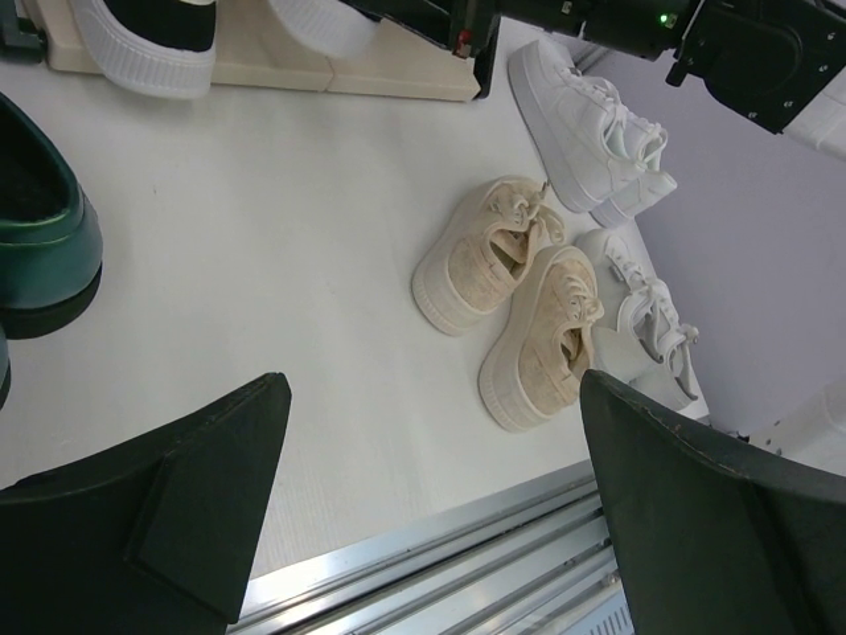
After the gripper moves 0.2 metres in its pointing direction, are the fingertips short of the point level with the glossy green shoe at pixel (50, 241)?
no

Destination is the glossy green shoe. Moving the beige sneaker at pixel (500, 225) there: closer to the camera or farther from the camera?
closer

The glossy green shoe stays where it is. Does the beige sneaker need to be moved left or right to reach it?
left

